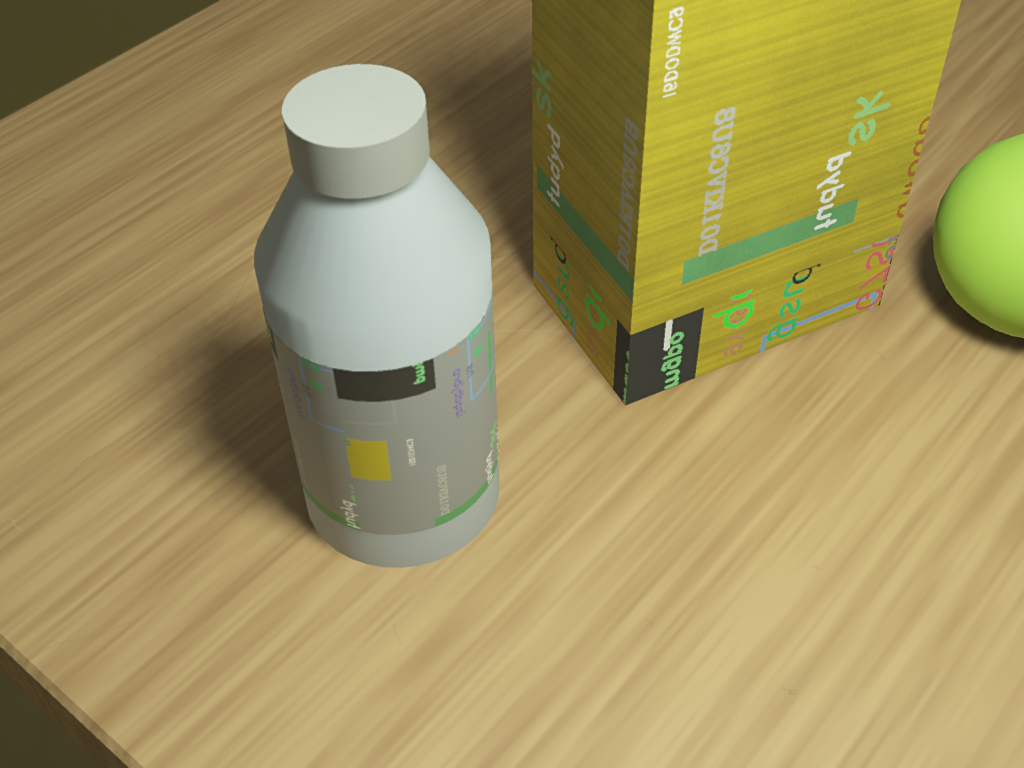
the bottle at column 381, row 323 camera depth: 276 millimeters.
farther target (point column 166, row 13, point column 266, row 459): Point column 166, row 13.
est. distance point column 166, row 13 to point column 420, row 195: 2136 millimeters.
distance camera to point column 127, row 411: 382 millimeters.
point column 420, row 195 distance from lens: 274 millimeters.
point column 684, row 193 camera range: 329 millimeters.
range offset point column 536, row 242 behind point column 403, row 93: 131 millimeters.
